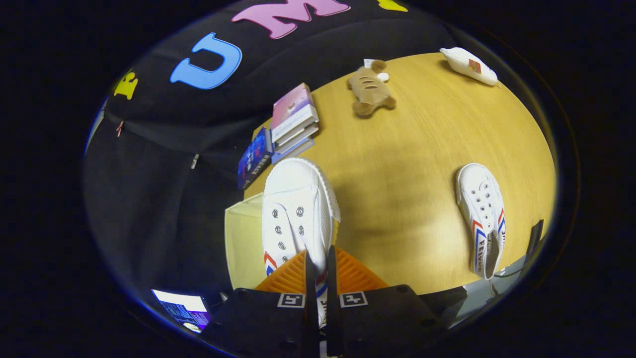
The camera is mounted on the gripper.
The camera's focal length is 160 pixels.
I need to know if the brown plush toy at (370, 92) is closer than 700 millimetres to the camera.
Yes.
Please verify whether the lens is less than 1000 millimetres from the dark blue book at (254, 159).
Yes.
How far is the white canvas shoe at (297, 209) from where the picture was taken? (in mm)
About 142 millimetres.
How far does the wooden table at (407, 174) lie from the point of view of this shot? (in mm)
About 301 millimetres.
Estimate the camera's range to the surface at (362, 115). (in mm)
About 406 millimetres.
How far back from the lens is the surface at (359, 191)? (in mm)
About 361 millimetres.
